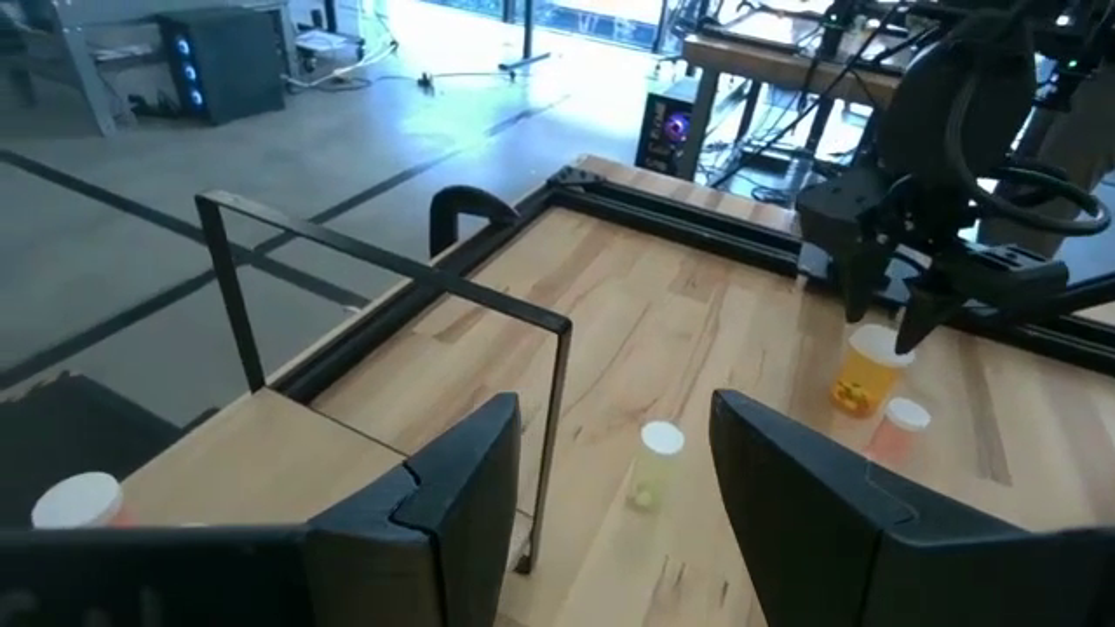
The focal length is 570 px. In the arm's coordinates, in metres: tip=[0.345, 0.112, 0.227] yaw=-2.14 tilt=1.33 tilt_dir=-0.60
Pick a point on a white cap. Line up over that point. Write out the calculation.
White cap: pixel (79, 504)
Going straight down, the gripper lands: below the picture
Gap right in the picture ≈ -0.185 m
Gap up in the picture ≈ 0.059 m
Picture right, in the arm's axes = (cos(yaw), sin(yaw)) = (cos(-2.14), sin(-2.14)) = (-0.539, -0.842)
Picture up, in the arm's axes = (-sin(yaw), cos(yaw)) = (0.842, -0.539)
Move = gap right × picture right + gap up × picture up = -0.185 × (-0.539, -0.842) + 0.059 × (0.842, -0.539) = (0.149, 0.124) m
Goal = tip + move = (0.345, 0.112) + (0.149, 0.124) = (0.494, 0.236) m
Length of the move = √(0.149² + 0.124²) = 0.194 m
Lined up already (within 0.02 m)? 0.194 ≥ 0.02, so no
